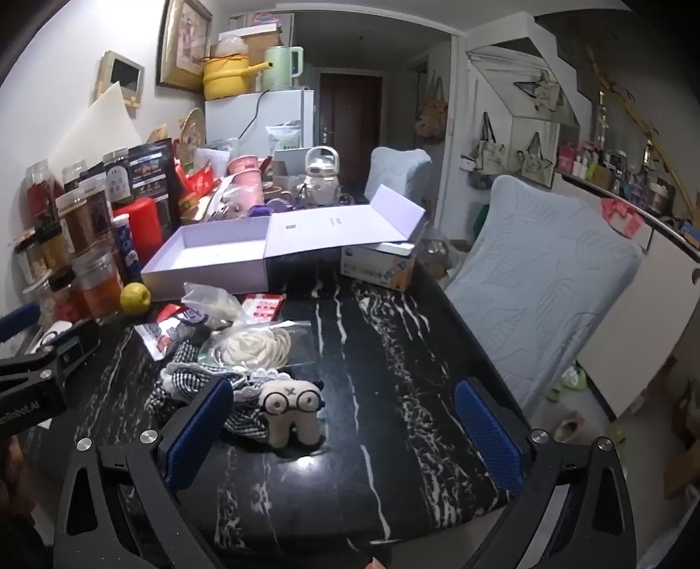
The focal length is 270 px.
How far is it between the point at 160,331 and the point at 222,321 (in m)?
0.092

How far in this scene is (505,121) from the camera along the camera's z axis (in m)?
1.621

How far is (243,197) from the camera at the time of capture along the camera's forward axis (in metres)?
0.571

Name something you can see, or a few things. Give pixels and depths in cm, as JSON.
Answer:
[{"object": "covered chair", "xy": [546, 285], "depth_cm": 44.4}, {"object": "black marble table", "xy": [393, 350], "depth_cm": 32.4}, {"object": "small carton", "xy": [378, 265], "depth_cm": 42.6}]

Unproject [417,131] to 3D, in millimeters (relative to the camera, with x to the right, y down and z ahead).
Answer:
(678, -1549, 2094)

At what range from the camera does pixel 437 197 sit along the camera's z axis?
2073mm

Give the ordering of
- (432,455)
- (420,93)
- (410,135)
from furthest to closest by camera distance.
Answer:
1. (410,135)
2. (420,93)
3. (432,455)

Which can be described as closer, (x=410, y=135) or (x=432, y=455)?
(x=432, y=455)

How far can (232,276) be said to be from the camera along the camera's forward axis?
0.392 meters

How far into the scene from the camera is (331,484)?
18.7 centimetres

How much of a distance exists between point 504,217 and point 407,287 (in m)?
0.373

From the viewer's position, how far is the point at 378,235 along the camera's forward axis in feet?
1.411

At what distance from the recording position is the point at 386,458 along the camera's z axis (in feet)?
0.682

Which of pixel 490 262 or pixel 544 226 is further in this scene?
pixel 490 262

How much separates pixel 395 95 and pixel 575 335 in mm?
3826

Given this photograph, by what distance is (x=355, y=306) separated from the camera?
39.8cm

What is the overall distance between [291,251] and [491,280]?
1.564 feet

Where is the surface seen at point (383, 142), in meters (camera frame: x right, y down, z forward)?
(0.574, -2.333, 3.515)
